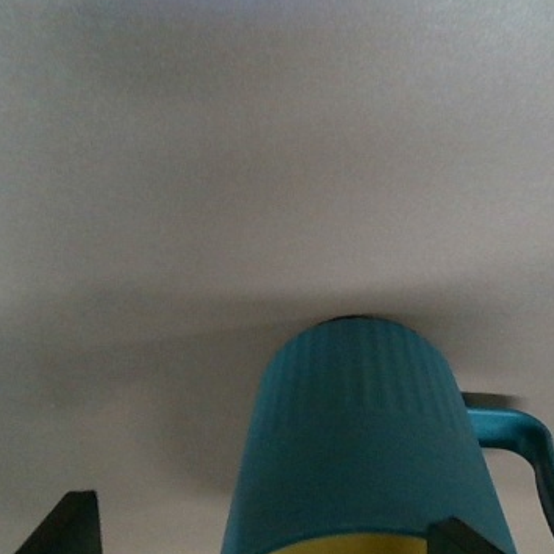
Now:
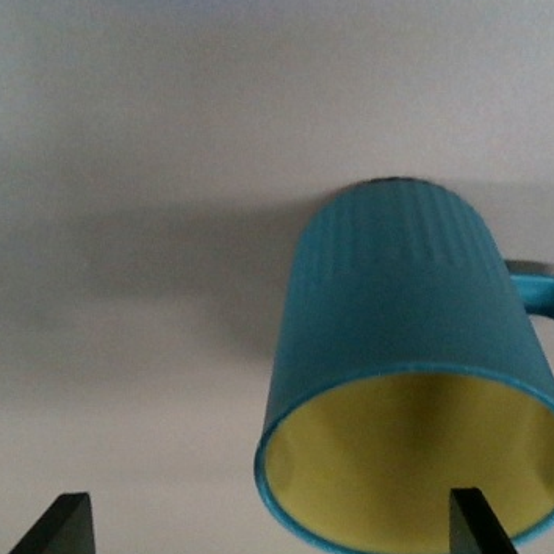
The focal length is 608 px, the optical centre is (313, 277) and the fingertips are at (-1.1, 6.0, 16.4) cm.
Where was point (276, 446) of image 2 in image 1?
out of view
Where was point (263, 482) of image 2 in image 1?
out of view
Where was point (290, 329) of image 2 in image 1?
[246, 478]
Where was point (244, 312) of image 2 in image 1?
[205, 446]
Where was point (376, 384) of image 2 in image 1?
[327, 545]
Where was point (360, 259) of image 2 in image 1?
[316, 405]
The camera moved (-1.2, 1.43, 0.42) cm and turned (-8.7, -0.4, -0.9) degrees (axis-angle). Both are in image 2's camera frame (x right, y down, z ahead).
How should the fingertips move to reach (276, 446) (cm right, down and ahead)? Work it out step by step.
Same point in image 1: out of view, so can't triangulate
Depth by eye: about 16.1 cm
Right of the camera = (x - centre x) * depth / focal length = (276 - 313) * 16.1 / 608 = -1.0 cm
Down from the camera = (y - centre y) * depth / focal length = (446 - 277) * 16.1 / 608 = 4.5 cm
From the fingertips = (right, down, depth) - fingertips = (-1.0, 4.5, 16.1) - (-1.1, 6.0, 16.4) = (0.1, -1.5, -0.3) cm
Between the fingers? maybe
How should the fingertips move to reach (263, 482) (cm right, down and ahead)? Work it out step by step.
Same point in image 1: out of view, so can't triangulate
Depth by eye: about 15.7 cm
Right of the camera = (x - centre x) * depth / focal length = (263 - 313) * 15.7 / 608 = -1.3 cm
Down from the camera = (y - centre y) * depth / focal length = (482 - 277) * 15.7 / 608 = 5.3 cm
From the fingertips = (right, down, depth) - fingertips = (-1.3, 5.3, 15.7) - (-1.1, 6.0, 16.4) = (-0.2, -0.7, -0.7) cm
Between the fingers? yes
